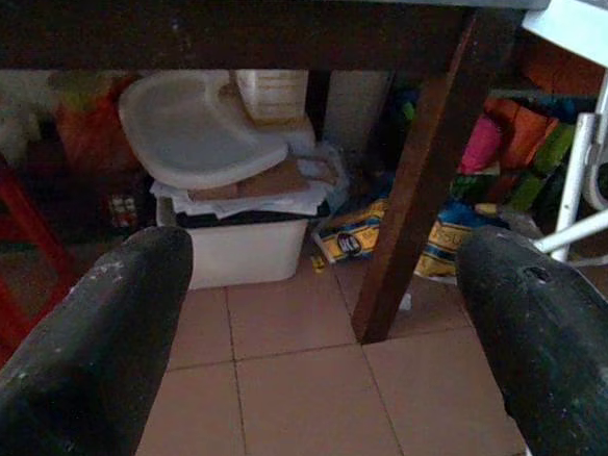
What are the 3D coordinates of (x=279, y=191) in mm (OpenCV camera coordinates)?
(-50, -75, 861)

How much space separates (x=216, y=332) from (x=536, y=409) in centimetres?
87.4

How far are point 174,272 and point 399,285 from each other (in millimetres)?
743

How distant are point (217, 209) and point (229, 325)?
26.1 cm

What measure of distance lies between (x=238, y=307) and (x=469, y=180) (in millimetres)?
608

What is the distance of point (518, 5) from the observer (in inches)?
17.64

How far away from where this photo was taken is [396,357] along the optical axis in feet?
2.950

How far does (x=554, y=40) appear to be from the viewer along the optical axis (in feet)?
1.498

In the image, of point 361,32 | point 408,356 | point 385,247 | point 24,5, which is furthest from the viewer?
point 408,356

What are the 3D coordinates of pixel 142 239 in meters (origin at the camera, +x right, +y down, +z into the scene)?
(-0.033, 0.002, 0.086)

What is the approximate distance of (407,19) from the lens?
1.462ft

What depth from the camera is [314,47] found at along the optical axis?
0.443 meters

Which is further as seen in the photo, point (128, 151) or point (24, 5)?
point (128, 151)

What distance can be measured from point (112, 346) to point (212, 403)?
31.72 inches

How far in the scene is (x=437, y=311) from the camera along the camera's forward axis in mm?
995

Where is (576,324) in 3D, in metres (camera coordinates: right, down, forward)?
(0.042, 0.015, 0.065)

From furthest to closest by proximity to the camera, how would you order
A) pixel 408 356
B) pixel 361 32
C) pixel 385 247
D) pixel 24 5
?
1. pixel 408 356
2. pixel 385 247
3. pixel 361 32
4. pixel 24 5

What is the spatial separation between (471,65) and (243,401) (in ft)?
2.217

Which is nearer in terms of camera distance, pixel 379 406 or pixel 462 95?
pixel 462 95

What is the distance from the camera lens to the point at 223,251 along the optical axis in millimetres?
880

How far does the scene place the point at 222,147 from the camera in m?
0.894

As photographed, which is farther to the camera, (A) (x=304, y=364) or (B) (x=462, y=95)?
(A) (x=304, y=364)

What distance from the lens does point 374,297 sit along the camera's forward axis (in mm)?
818
